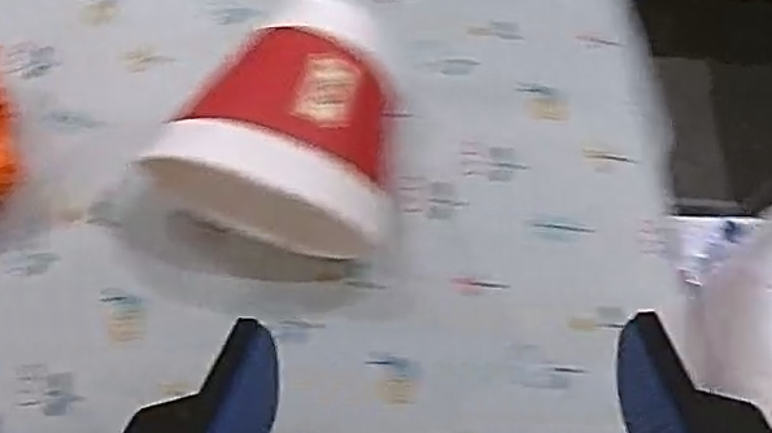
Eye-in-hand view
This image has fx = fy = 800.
Quick check: width of the red-and-white paper cup at (278, 154), in centimeters? 8.0 cm.
distance from camera to the red-and-white paper cup at (278, 154), in centimeters? 25.4 cm.
